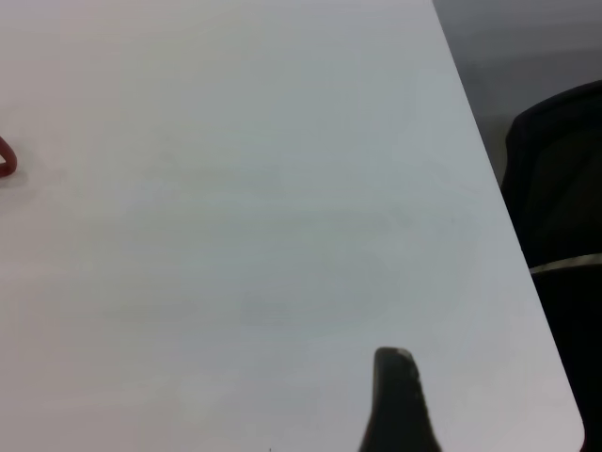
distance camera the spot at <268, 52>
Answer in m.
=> 0.672 m
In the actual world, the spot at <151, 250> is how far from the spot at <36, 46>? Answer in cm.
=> 30.3 cm
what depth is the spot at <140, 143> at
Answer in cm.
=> 58.9 cm
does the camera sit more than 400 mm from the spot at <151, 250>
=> yes
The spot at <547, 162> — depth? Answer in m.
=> 0.666 m
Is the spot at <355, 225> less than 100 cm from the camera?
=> yes
